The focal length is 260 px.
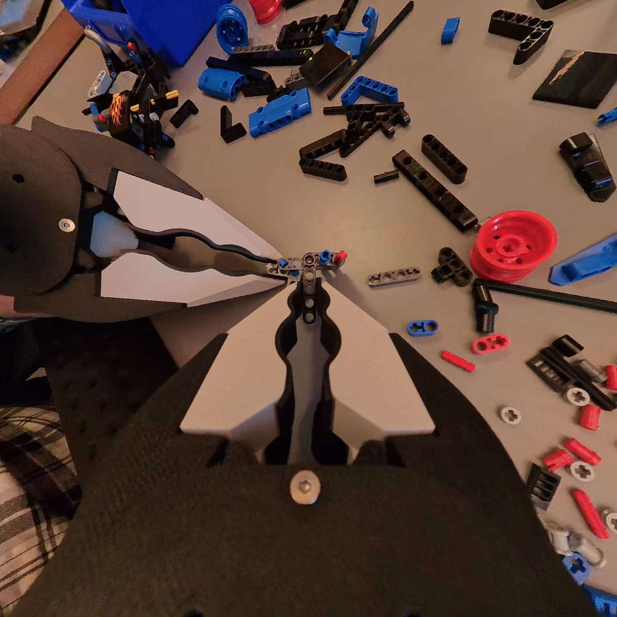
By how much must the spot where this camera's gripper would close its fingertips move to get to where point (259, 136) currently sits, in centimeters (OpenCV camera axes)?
(-4.4, -13.9, 8.0)

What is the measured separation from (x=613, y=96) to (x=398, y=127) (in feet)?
0.36

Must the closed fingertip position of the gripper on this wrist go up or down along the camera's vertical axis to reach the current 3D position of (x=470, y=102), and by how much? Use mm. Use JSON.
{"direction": "up", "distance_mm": 119}

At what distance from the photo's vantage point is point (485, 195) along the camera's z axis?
151 mm

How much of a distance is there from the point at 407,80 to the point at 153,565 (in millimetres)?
275

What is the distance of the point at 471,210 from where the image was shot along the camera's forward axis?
0.15m

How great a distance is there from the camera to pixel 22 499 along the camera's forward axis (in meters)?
0.18

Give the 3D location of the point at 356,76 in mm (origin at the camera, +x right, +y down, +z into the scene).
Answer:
(39, -188, 210)

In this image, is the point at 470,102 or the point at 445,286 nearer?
the point at 445,286

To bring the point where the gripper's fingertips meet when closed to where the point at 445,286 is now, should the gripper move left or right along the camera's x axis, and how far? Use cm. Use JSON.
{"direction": "right", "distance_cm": 7.7}

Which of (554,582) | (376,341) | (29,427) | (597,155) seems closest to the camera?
(554,582)

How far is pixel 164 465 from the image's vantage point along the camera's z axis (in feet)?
0.18

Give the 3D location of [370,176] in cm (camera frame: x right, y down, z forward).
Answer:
(4.3, -9.3, 18.2)

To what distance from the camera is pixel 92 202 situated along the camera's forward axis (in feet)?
0.41

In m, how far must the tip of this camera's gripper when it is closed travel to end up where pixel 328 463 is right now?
0.10

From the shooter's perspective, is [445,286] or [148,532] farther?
[445,286]

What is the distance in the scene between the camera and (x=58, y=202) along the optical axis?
0.12 m

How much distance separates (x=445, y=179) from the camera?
6.38 inches

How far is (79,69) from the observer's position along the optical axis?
422 mm

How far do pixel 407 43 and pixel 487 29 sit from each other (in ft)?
0.17

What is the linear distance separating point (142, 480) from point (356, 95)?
258 millimetres

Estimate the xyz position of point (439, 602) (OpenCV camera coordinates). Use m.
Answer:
(0.019, 0.042, 0.037)

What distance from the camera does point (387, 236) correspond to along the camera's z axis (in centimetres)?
16.6

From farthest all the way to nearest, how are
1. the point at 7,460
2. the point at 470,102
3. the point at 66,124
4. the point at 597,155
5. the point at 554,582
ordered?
the point at 66,124
the point at 7,460
the point at 470,102
the point at 597,155
the point at 554,582

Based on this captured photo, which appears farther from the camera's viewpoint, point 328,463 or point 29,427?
point 29,427

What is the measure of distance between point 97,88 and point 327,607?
419 millimetres

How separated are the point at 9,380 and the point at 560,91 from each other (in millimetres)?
728
